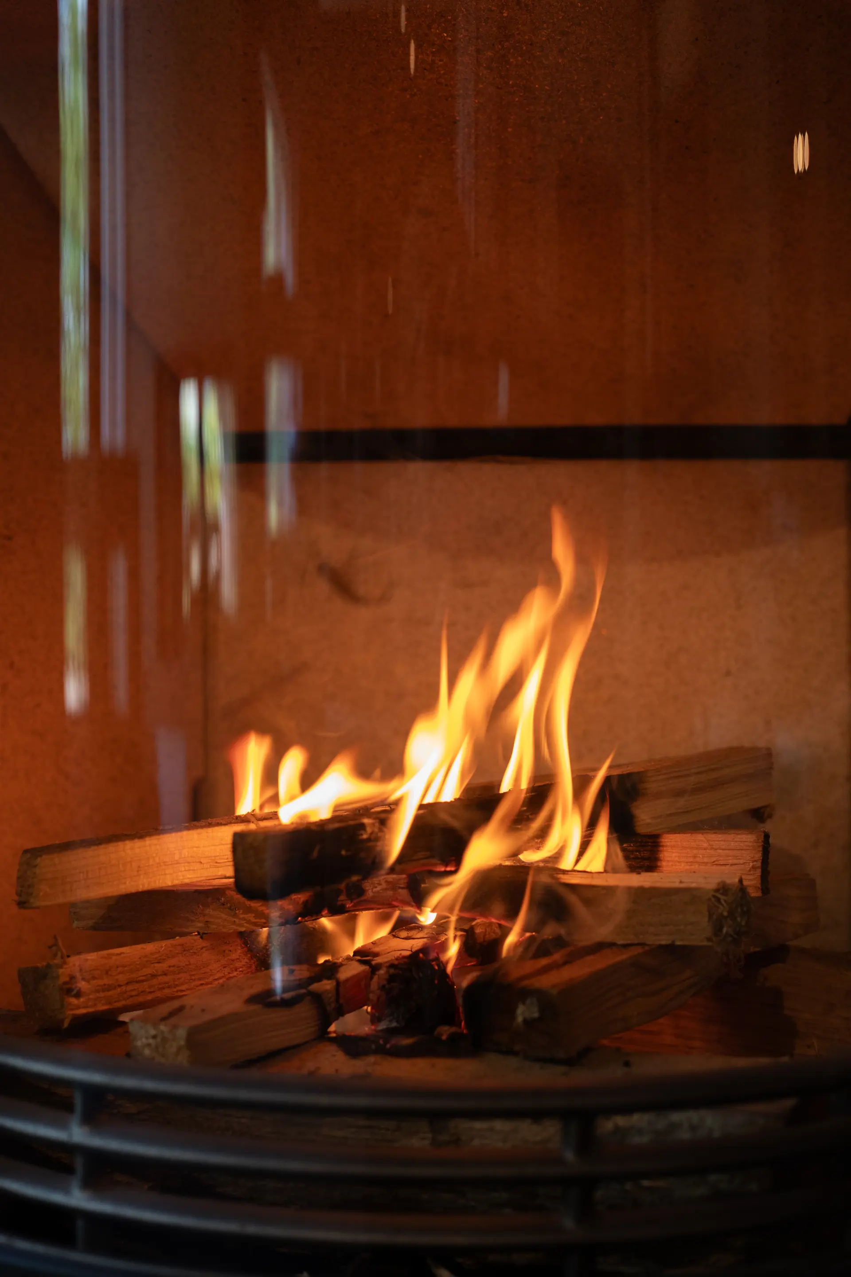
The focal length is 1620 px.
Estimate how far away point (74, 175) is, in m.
0.751
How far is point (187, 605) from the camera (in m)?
0.872
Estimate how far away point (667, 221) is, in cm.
74.8
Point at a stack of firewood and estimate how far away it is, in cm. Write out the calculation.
Pixel: (401, 985)
Endpoints: (25, 972), (815, 914)
Apparent span = sqrt((815 - 25)^2 + (972 - 914)^2) = 792 px
Actual span ≈ 29.9 cm
Distance = focal length * actual span / apparent span = 1620 * 29.9 / 792 = 61.2 cm
